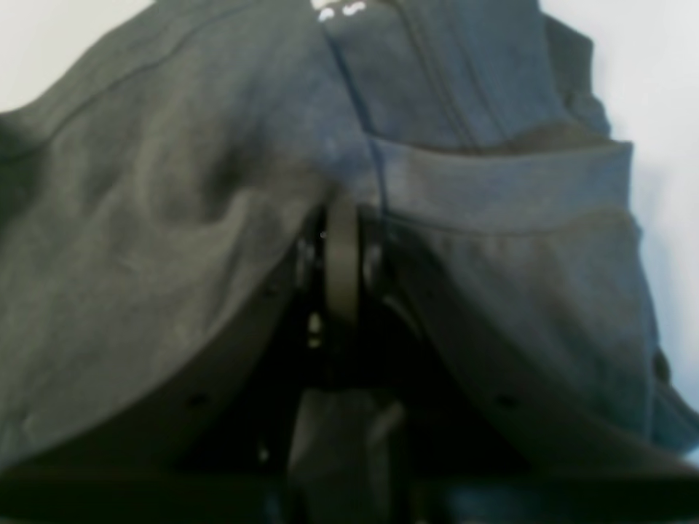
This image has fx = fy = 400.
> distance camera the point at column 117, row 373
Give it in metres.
0.135 metres.
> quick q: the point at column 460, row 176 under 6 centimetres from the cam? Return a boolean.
False
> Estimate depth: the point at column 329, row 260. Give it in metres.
0.099 metres.
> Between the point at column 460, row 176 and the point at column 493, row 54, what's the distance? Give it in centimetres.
3.9 centimetres.
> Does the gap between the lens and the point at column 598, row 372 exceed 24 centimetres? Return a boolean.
False
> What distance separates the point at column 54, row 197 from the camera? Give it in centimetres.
14.4 centimetres.
